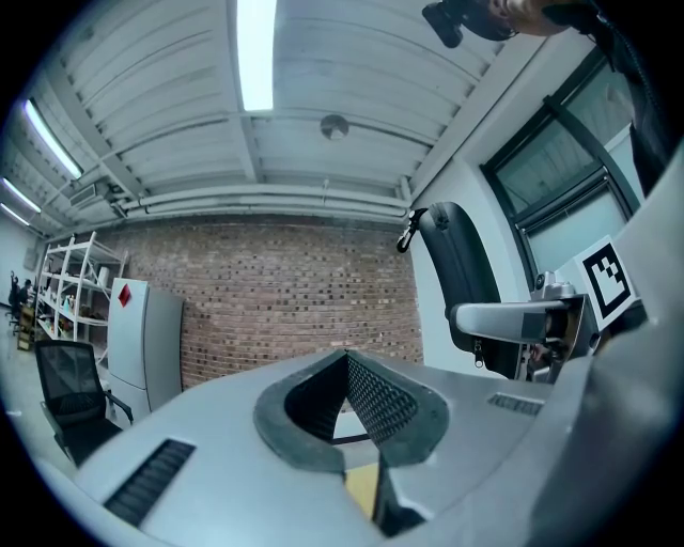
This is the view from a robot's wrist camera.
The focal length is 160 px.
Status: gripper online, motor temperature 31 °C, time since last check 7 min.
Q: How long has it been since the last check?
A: It has been 7 min since the last check.
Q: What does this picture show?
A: It shows a wide-angle view from a gripper inside a workshop-like room with a chair, shelves and a refrigerator in the background.
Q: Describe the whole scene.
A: This is a fisheye view of a large indoor room with a pale ceiling, long strip lights and a wall at the back. The grey body of a gripper fills the lower part of the view, with dark textured jaws in the middle. A refrigerator, shelves and an office chair are on the left, while a black item with a zipper, a black-and-white marker and a window are on the right.
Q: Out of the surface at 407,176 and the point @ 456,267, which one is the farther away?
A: The surface at 407,176.
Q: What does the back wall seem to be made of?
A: Brick
